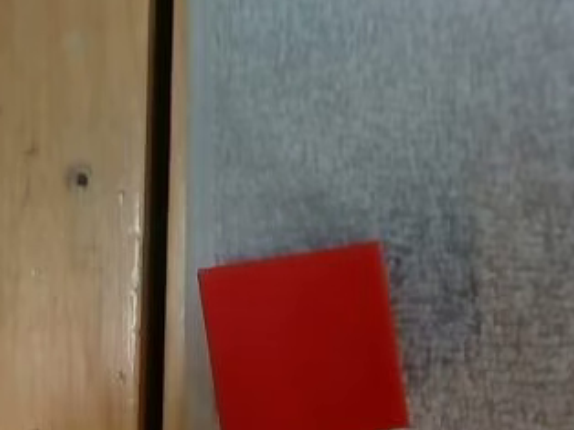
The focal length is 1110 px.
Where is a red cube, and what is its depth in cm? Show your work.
Location: (304, 348)
Edge pixels: (210, 362), (395, 334)
Size in pixels = √((395 - 210)² + (362 - 334)²) = 187 px
True size ≈ 3.9 cm
Distance from the camera = focal length · true size / size in pixels = 1110 · 3.9 / 187 = 23.1 cm
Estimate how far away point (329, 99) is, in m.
0.275
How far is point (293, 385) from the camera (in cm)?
23.0
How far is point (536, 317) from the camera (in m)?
0.268
